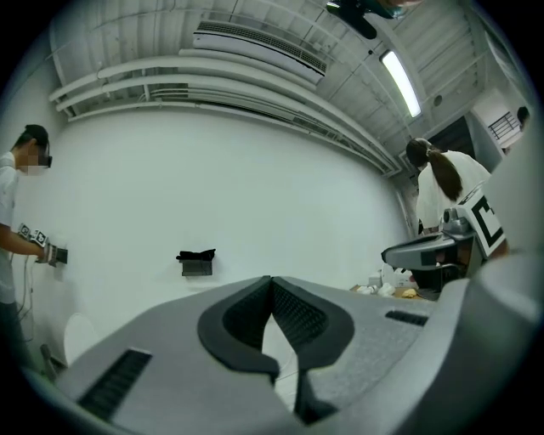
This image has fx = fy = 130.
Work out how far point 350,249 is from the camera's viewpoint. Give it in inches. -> 47 inches
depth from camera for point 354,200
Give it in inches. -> 63 inches
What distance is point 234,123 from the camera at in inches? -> 47 inches
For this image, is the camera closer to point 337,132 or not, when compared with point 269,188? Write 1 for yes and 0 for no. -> 0
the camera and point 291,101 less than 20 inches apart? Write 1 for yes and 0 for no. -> 0
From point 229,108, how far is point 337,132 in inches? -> 63 inches
